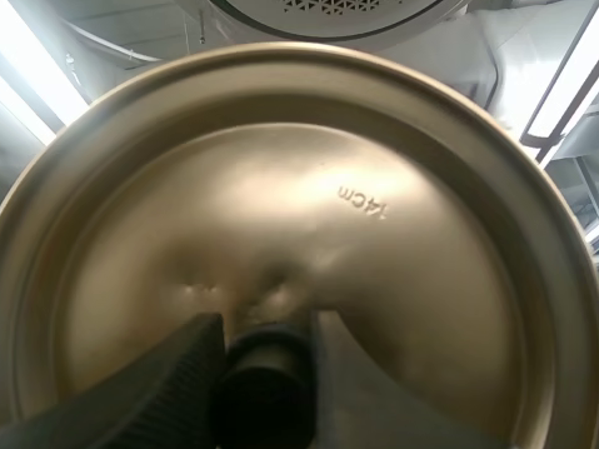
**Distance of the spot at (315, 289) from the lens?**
about 147 mm

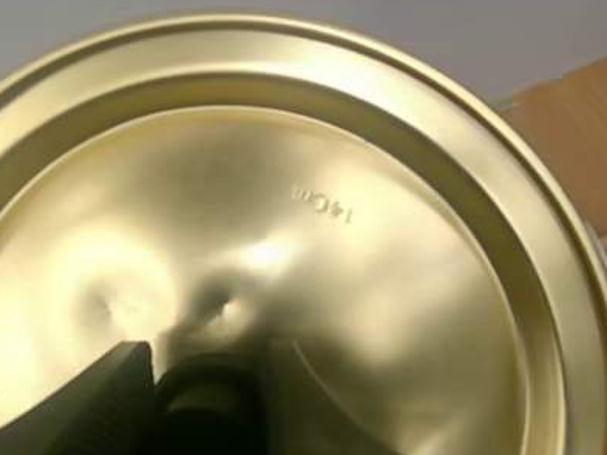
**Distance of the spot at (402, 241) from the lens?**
about 146 mm

